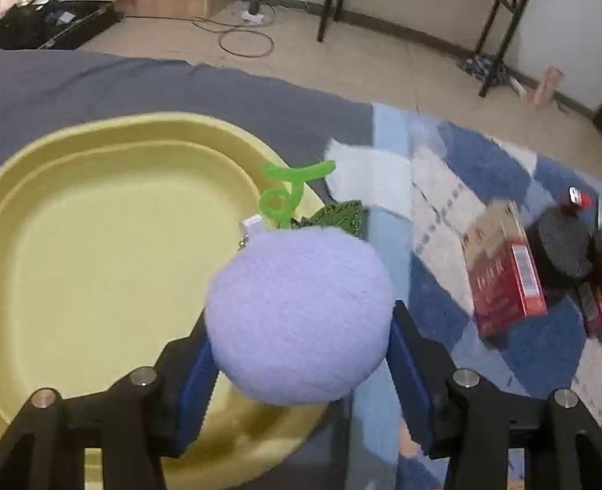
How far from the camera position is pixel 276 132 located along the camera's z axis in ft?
1.026

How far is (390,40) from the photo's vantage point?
1.587 m

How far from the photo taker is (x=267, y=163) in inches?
9.21

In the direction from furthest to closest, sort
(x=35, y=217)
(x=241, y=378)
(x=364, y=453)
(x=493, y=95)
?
(x=493, y=95)
(x=35, y=217)
(x=364, y=453)
(x=241, y=378)

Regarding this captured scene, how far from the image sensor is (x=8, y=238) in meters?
0.194

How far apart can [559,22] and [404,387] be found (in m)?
2.259

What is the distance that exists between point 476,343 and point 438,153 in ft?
0.604

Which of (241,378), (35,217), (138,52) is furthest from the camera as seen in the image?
(138,52)

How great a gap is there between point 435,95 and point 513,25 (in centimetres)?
50.5

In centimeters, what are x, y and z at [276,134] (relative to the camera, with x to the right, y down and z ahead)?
(-2.2, -10.0, 31.0)

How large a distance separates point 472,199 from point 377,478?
242 mm

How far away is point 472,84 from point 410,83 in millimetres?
425

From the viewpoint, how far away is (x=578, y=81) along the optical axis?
153.8cm

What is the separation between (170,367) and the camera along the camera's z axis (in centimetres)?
8.1

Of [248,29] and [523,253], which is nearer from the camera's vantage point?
[523,253]

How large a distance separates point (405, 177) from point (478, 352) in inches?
6.13

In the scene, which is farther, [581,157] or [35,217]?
[581,157]

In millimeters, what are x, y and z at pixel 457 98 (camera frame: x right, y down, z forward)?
(686, -630, 1353)

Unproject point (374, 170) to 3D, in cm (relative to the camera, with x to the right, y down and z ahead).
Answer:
(6.2, -6.2, 29.2)

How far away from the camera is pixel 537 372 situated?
0.217 m

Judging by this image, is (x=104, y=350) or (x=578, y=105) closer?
(x=104, y=350)

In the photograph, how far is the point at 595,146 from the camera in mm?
1476

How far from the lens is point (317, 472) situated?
0.171 m
